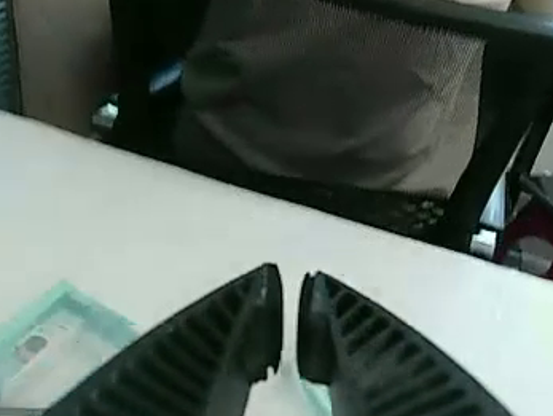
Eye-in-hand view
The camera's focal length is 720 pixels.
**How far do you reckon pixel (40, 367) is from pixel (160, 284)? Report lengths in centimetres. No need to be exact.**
9

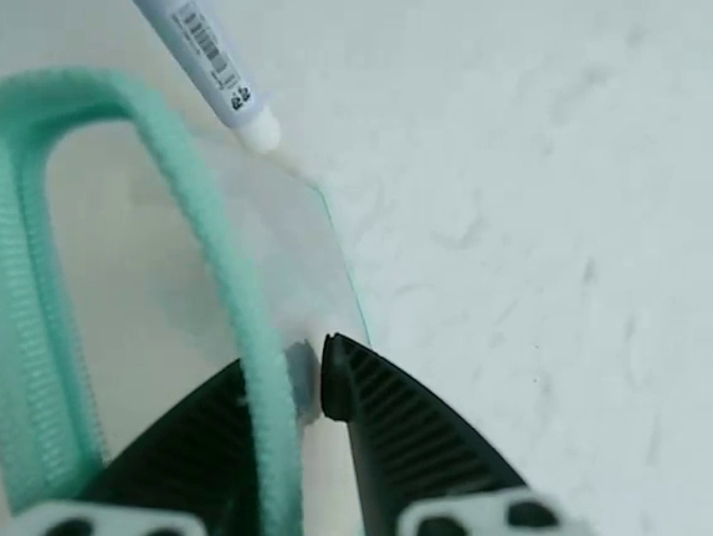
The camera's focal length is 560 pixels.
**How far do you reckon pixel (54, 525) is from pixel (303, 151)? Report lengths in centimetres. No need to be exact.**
24

